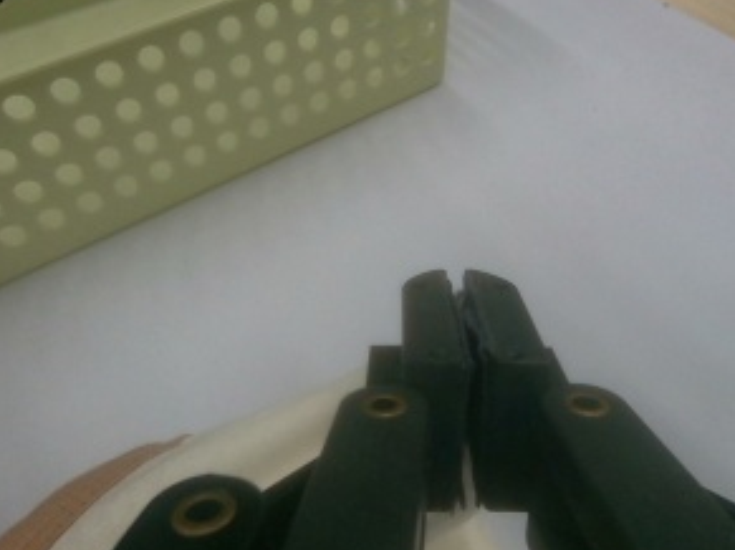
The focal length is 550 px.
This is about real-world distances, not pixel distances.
Going straight from the spot at pixel <731, 339> to the spot at pixel <544, 187> covers 9.6 centimeters.
Of the spot at pixel <731, 339> and the spot at pixel <228, 195>, the lower depth value goes to the spot at pixel <731, 339>.
Weighing the spot at pixel <544, 187> against the spot at pixel <622, 409> for camera distance, the nearer is the spot at pixel <622, 409>.
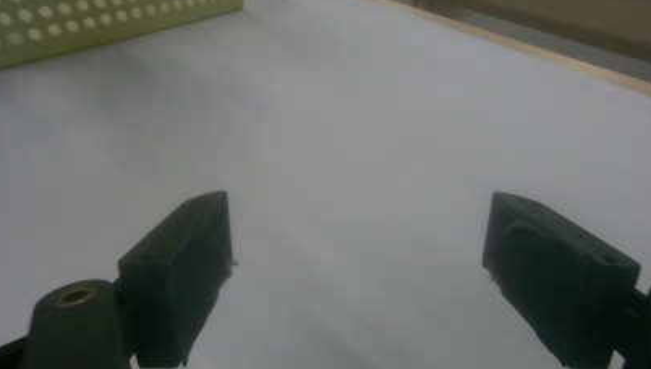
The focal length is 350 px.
Going straight from the spot at pixel <136, 110> to the spot at pixel <17, 238> covers 12.3 centimeters.
Of the spot at pixel <407, 83> and the spot at pixel <17, 238>, the lower depth value goes to the spot at pixel <17, 238>.
Weighing the spot at pixel <415, 34> against the spot at pixel <389, 112> for camera distance, the nearer is the spot at pixel <389, 112>.
